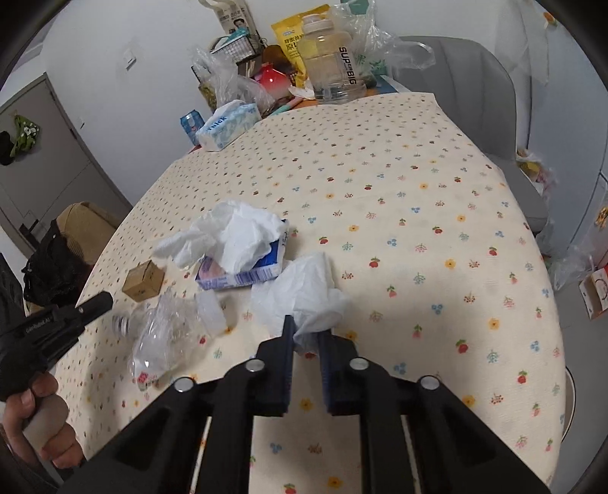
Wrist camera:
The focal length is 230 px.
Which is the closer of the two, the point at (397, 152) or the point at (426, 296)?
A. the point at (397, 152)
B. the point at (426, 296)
B
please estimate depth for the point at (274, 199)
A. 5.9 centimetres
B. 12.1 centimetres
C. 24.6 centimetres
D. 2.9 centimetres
C
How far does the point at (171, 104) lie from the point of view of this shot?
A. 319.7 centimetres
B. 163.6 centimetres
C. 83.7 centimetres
C
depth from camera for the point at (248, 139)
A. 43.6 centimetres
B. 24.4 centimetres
A
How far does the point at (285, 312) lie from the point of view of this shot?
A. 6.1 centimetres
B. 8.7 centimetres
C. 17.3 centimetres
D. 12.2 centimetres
D
